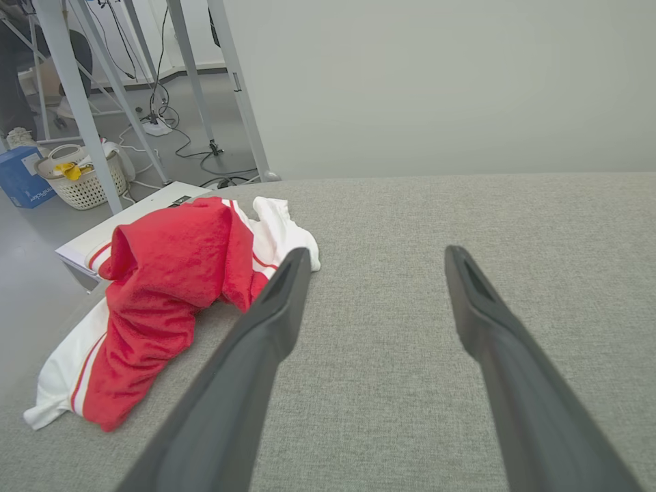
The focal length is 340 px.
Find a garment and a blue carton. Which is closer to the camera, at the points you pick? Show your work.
Garment: at (196, 255), depth ~ 22.9 cm
Blue carton: at (26, 186), depth ~ 108.6 cm
Compare the depths: 22.9 < 108.6
Closer to the camera: garment
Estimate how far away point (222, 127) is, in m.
1.580
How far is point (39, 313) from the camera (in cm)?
75.0
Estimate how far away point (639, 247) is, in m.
0.282
